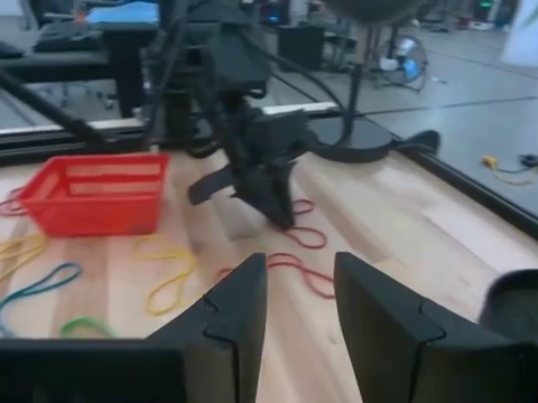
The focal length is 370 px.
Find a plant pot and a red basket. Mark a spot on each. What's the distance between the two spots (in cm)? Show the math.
Plant pot: at (536, 38), depth ≈ 447.2 cm
Red basket: at (92, 211), depth ≈ 39.7 cm
Gap across the image ≈ 408.3 cm
Depth gap = 447.2 - 39.7 = 407.5 cm
Straight-line distance = √(gap across the image² + depth gap²) = √(408.3² + 407.5²) = 576.9 cm
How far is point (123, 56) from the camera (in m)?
1.019
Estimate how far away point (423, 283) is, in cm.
37.6
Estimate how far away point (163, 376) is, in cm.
3.6
